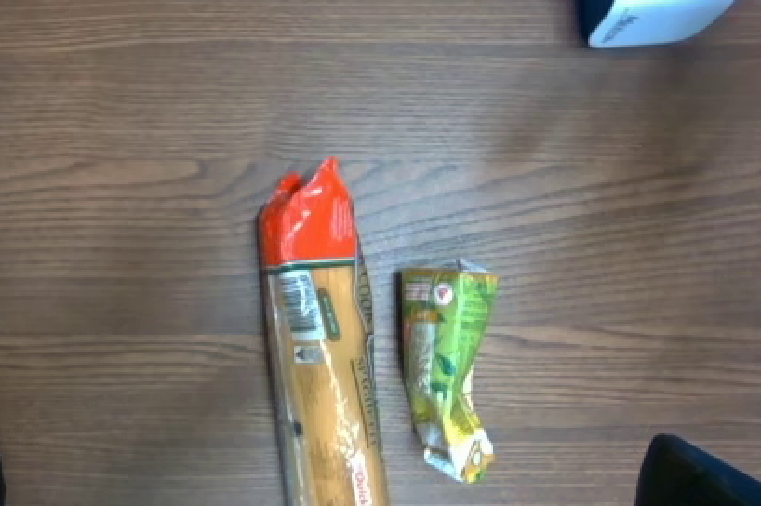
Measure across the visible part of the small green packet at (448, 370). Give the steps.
True size ≈ 13.1 cm
Edges: (448, 268), (448, 475)
Size in the image = 475 - 268 = 207 px
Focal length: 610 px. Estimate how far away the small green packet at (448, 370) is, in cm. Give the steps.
Depth = focal length · true size / size in the image = 610 · 13.1 / 207 = 38.6 cm
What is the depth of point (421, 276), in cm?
39.7
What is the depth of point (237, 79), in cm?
43.7
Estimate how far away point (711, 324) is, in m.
0.449
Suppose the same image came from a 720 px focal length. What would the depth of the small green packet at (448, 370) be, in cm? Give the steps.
Depth = focal length · true size / size in the image = 720 · 13.1 / 207 = 45.6 cm
